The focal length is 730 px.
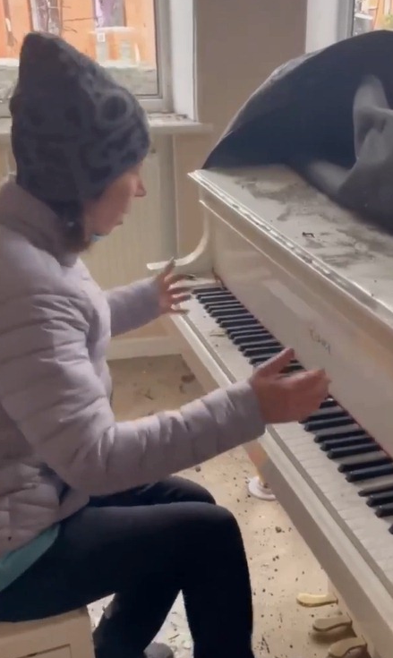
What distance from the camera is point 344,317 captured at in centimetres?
101

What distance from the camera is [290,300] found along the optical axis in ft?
4.22

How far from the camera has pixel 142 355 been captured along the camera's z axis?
2.85m

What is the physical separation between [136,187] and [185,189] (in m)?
1.58

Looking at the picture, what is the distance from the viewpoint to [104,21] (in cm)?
261

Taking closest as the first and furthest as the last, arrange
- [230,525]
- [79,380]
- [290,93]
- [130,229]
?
[79,380]
[230,525]
[290,93]
[130,229]

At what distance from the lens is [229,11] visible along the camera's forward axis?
7.73 feet

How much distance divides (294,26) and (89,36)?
731mm

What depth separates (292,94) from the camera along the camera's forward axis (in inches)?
61.6

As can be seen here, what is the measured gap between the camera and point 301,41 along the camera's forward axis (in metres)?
2.45

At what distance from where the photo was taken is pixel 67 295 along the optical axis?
92cm

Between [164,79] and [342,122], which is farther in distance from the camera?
[164,79]

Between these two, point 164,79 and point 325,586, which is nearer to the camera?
point 325,586

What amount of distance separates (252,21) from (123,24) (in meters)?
0.52

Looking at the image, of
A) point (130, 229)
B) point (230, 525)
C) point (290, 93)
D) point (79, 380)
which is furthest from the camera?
point (130, 229)

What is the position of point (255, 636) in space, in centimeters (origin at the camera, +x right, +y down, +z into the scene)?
(12, 63, 149)

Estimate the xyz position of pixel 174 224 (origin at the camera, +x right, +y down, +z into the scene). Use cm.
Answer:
(-8, -38, 268)

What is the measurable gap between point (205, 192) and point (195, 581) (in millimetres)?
878

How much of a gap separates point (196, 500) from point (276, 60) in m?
1.71

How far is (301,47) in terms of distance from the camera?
8.07ft

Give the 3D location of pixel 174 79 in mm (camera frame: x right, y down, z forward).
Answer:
(-83, -924, 2729)

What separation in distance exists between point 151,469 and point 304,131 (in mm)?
989

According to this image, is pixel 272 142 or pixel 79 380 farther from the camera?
pixel 272 142
